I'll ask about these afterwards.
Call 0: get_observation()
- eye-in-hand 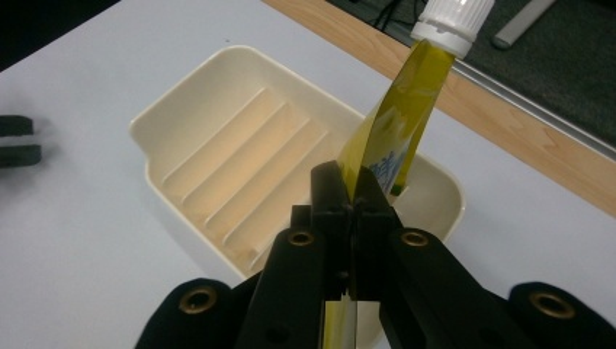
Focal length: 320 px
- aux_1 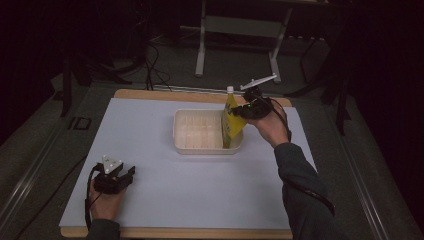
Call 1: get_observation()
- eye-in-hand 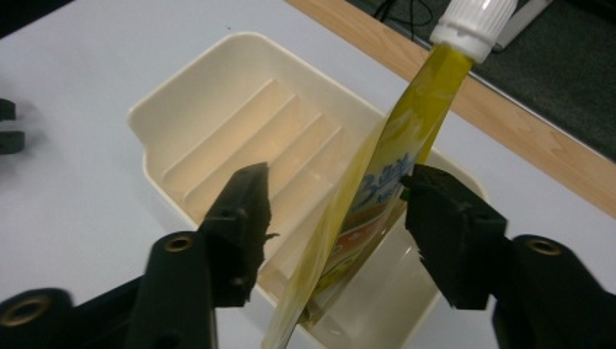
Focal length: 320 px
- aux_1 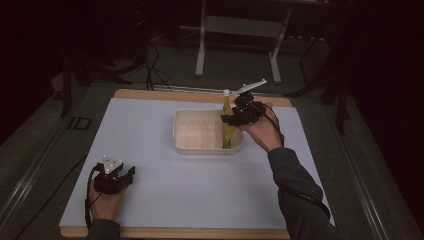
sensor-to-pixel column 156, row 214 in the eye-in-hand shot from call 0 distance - 31.2 centimetres.
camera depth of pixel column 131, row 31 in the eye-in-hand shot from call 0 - 42.9 centimetres.
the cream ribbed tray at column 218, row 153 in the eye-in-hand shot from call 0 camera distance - 28.1 centimetres.
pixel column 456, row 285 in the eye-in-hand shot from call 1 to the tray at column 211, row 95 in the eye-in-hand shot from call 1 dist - 24.7 centimetres.
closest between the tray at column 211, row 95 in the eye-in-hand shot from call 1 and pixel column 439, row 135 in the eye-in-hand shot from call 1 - The tray at column 211, row 95 in the eye-in-hand shot from call 1.
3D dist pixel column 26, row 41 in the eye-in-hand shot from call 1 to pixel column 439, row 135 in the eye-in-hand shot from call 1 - 49.4 centimetres.
